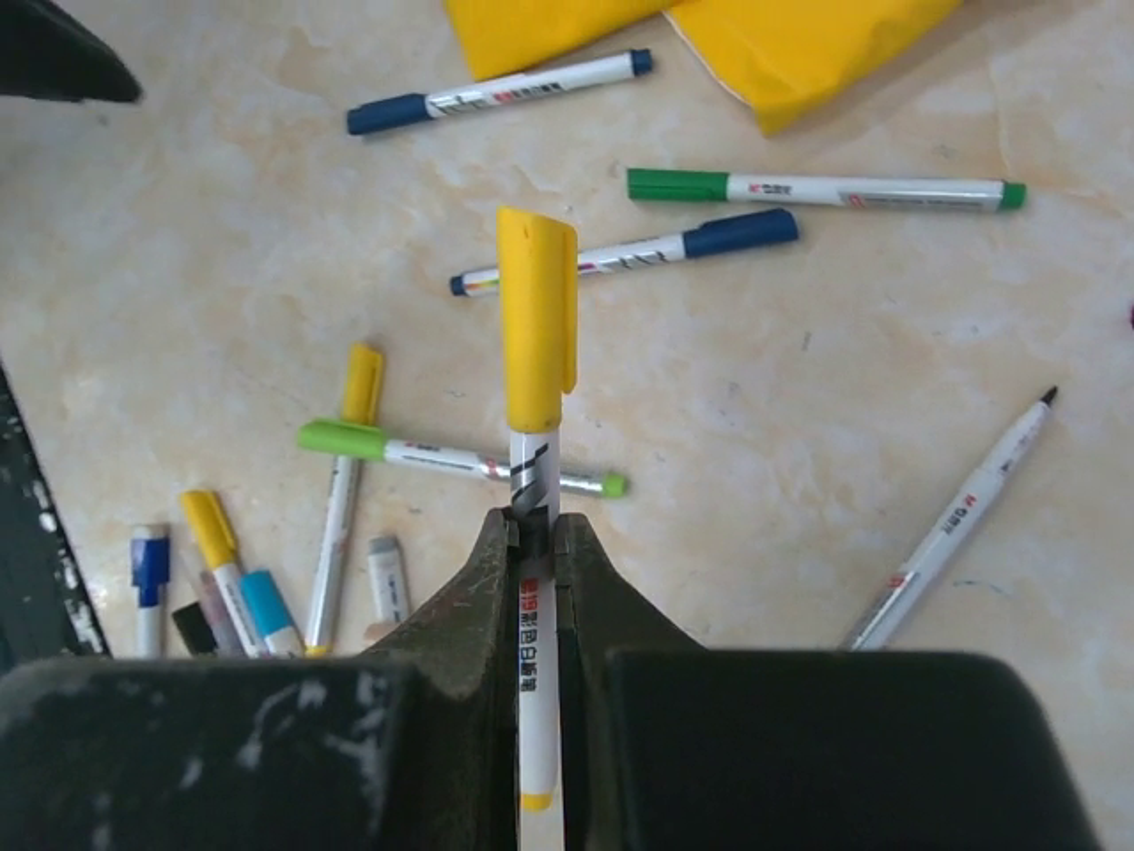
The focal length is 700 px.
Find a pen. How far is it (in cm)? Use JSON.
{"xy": [986, 483], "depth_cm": 22.9}
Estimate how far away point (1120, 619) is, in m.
0.222
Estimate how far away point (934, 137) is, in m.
0.250
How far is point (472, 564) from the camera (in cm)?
10.9
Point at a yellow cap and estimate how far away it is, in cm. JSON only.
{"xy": [537, 247], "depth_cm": 12.3}
